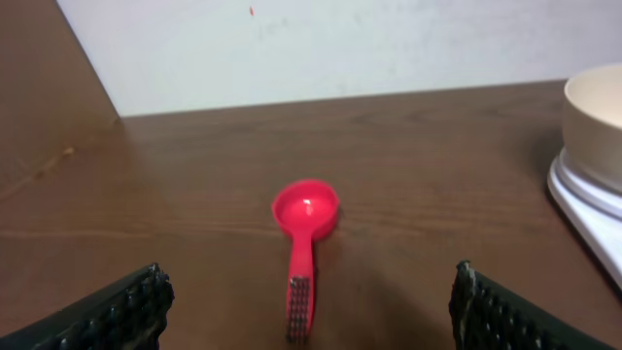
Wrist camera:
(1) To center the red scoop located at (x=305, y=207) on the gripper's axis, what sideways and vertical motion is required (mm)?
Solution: 8 to the left, then 110 down
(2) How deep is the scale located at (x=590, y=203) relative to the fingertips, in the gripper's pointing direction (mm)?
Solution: 157
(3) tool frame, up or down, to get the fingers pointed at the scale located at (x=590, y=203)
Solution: down
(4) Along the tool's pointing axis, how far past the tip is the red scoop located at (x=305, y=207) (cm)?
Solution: 22.2
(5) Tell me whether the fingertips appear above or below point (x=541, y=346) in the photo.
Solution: above
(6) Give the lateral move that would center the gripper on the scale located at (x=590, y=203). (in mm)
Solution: 235 to the right
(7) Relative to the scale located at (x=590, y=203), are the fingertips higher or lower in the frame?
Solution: lower
